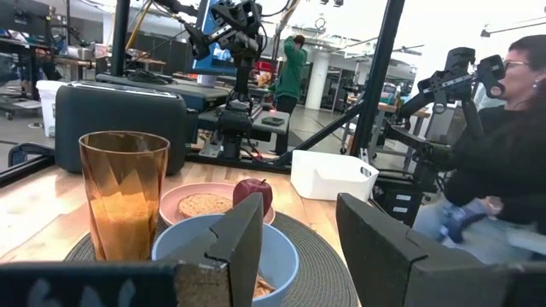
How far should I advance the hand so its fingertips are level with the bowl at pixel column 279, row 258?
6.7 inches in the pointing direction.

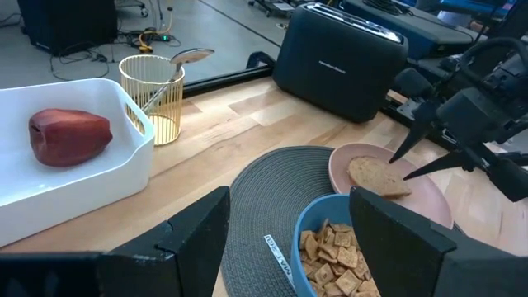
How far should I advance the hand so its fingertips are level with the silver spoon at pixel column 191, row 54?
8.6 inches in the pointing direction.

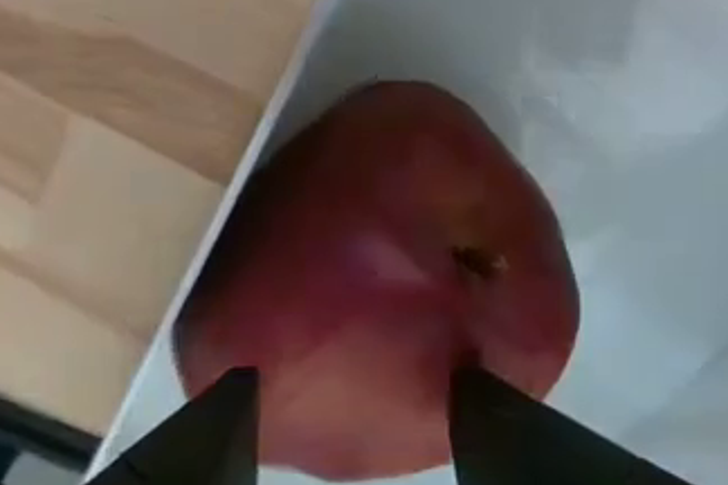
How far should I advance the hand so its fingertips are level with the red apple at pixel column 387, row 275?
0.3 inches in the pointing direction.

